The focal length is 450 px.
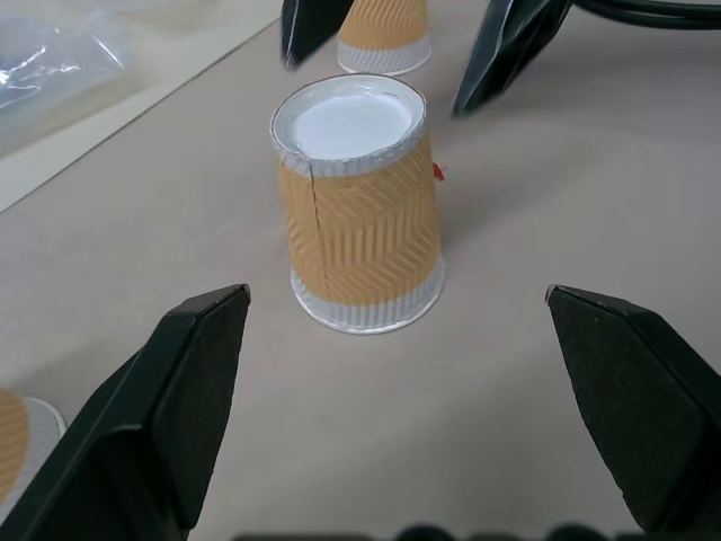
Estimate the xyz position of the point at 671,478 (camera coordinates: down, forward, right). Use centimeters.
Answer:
(3.1, 6.5, 4.5)

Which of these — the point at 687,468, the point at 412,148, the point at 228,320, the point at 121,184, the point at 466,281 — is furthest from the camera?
the point at 121,184

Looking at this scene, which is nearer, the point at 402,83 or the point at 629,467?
the point at 629,467

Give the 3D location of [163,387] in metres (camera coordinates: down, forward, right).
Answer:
(0.016, 0.062, -0.028)

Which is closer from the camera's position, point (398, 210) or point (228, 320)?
point (228, 320)

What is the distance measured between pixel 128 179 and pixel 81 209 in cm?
3.4

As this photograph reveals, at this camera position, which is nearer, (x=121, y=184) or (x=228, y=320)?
(x=228, y=320)

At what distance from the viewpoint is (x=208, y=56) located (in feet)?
1.239

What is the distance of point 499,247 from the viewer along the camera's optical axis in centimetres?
22.4

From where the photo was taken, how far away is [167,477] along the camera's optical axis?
2.44 inches

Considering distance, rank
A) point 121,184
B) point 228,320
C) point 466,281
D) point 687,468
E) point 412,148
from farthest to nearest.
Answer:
point 121,184
point 466,281
point 412,148
point 228,320
point 687,468

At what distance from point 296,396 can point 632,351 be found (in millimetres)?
143

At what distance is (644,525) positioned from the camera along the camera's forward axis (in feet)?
0.230

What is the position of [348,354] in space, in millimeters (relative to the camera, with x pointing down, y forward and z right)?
(37, 199, -6)

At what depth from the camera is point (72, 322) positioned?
8.87 inches

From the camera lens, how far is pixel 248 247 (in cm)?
24.2

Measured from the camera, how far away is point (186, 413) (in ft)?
0.219

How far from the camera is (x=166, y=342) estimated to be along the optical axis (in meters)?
0.070

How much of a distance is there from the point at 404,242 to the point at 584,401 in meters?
0.097

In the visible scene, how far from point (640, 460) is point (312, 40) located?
17.7cm

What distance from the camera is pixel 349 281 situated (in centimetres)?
18.1

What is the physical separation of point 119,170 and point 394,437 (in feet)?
0.826

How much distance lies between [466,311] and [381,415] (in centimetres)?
6.1
